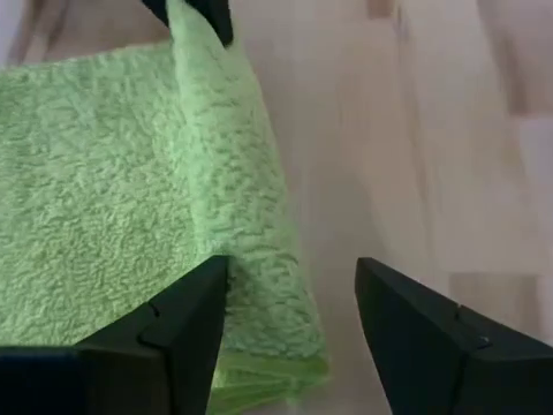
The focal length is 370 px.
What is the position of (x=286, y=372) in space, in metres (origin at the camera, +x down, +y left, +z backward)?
(0.046, -0.003, -0.103)

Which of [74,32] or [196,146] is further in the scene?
[74,32]

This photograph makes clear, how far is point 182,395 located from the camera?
63 mm

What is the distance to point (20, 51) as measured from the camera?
0.558 feet

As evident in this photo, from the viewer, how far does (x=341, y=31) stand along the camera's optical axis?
7.10 inches

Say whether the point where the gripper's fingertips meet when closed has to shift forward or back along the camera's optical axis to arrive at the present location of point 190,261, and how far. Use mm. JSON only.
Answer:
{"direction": "forward", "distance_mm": 25}

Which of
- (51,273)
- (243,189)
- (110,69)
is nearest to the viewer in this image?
(243,189)

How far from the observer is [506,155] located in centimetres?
15.7

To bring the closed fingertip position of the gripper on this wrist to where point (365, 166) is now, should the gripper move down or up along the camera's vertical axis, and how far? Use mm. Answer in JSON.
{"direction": "up", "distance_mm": 37}

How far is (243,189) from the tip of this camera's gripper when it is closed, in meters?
0.031

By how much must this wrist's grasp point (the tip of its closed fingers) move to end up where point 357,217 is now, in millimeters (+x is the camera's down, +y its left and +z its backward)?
(-16, -24, -34)

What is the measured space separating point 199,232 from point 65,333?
0.062 metres

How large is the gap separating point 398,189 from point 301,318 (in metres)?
0.072

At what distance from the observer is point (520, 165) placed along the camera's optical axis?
6.10 inches

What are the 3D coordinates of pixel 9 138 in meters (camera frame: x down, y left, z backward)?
(-0.029, 0.112, -0.151)

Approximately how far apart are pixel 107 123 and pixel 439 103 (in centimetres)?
14.3

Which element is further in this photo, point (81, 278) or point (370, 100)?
point (370, 100)

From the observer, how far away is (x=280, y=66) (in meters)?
0.171

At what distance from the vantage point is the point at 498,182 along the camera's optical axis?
152 millimetres

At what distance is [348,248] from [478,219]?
0.173 feet

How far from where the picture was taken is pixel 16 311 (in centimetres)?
12.8

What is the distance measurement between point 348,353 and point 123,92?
136 mm

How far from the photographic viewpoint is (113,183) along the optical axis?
0.477 feet

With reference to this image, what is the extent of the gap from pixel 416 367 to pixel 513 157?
0.120 m

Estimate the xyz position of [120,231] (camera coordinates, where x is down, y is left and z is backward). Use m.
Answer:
(0.009, 0.059, -0.139)

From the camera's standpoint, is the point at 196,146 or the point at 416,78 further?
the point at 416,78

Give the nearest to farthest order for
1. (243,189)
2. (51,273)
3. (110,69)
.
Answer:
(243,189) < (51,273) < (110,69)
